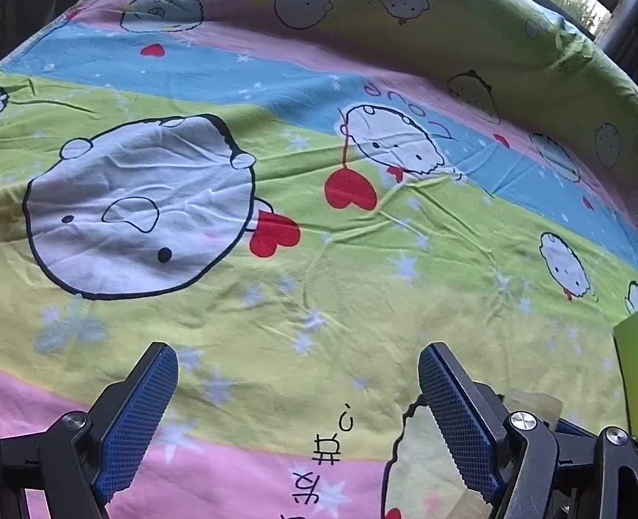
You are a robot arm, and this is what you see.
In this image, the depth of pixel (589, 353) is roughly 24.8 cm.
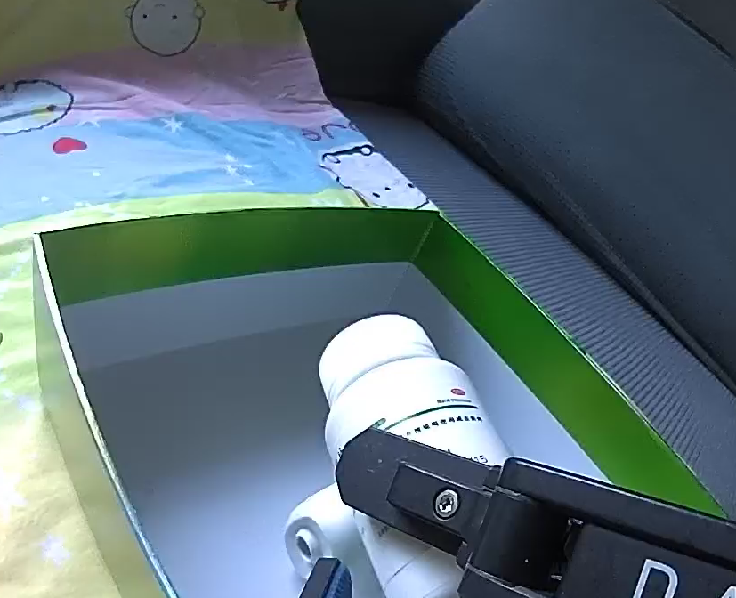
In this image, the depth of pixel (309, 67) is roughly 55.5 cm.
